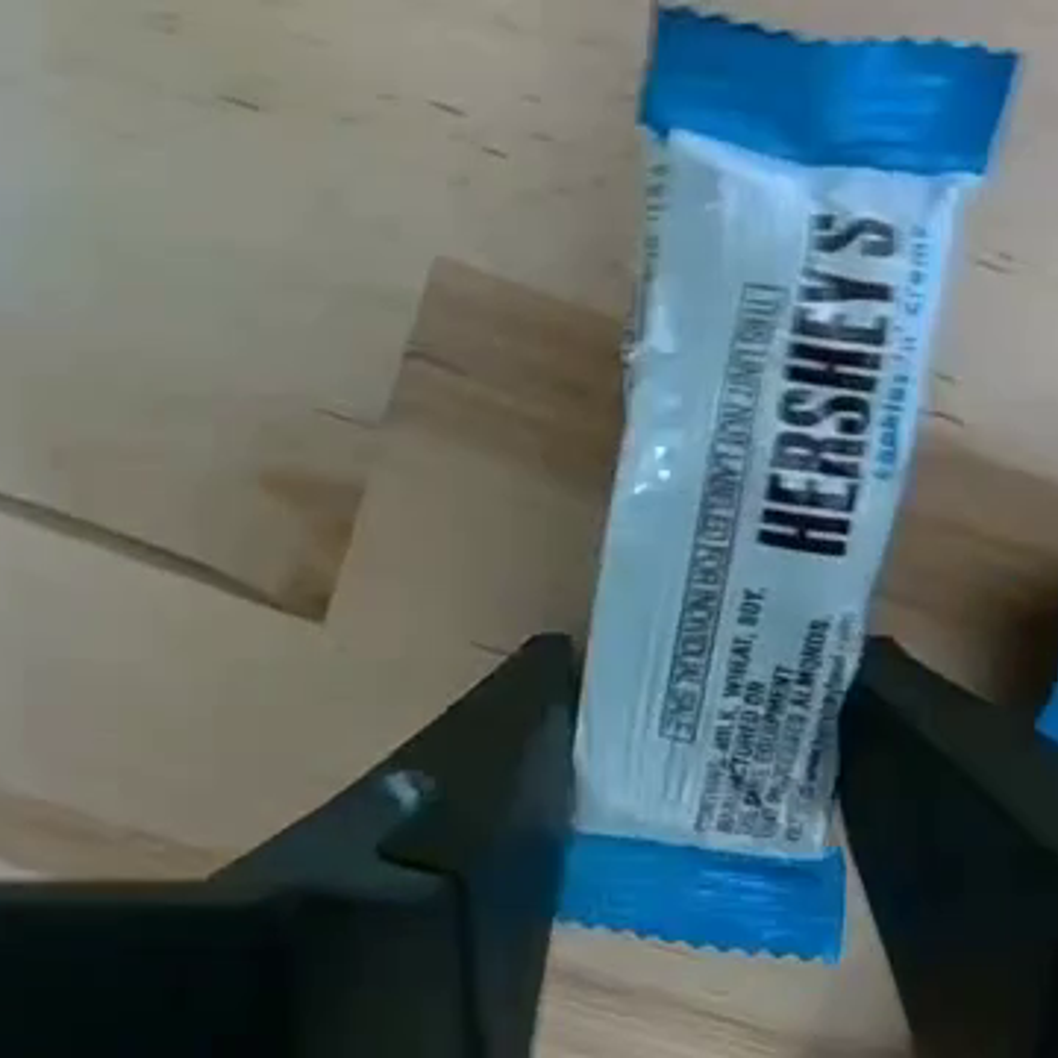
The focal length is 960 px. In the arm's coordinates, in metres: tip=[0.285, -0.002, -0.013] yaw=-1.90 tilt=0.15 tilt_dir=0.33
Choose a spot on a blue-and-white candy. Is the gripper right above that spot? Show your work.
Blue-and-white candy: at (759, 486)
Going straight down, the gripper lands at: (722, 687)
Error right in the image ~ 0.003 m
Error up in the image ~ 0.026 m
Image right, in the arm's axes = (cos(yaw), sin(yaw)) = (cos(-1.90), sin(-1.90)) = (-0.323, -0.946)
Image up, in the arm's axes = (-sin(yaw), cos(yaw)) = (0.946, -0.323)
Move = error right * image right + error up * image up = 0.003 * (-0.323, -0.946) + 0.026 * (0.946, -0.323) = (0.024, -0.011) m
Target = tip + move = (0.285, -0.002) + (0.024, -0.011) = (0.309, -0.013) m
Length of the move = sqrt(0.024**2 + (-0.011)**2) = 0.026 m
Lined up (within 0.02 m)? 0.026 >= 0.02, so no
